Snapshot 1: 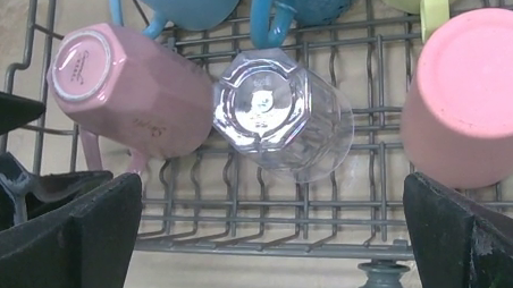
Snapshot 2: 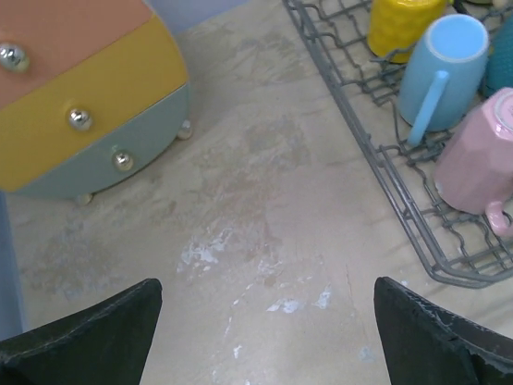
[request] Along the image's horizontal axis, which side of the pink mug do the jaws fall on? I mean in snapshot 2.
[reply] left
